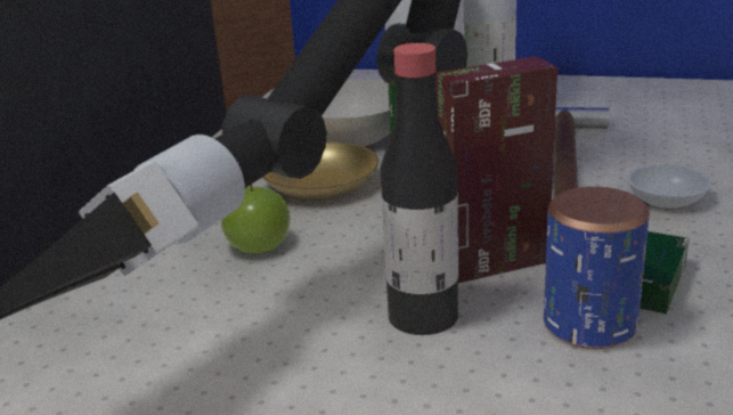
### Checking: how far is the bowl at (331, 172) from my camera right now?
A: 468.2 cm B: 98.1 cm C: 214.3 cm
B

### What is the distance between the camera and the spot at pixel (558, 96)?
A: 119.3 cm B: 168.5 cm
A

### Could you estimate how far the box at (501, 161) is from the camera?
A: 70.6 cm B: 118.7 cm
A

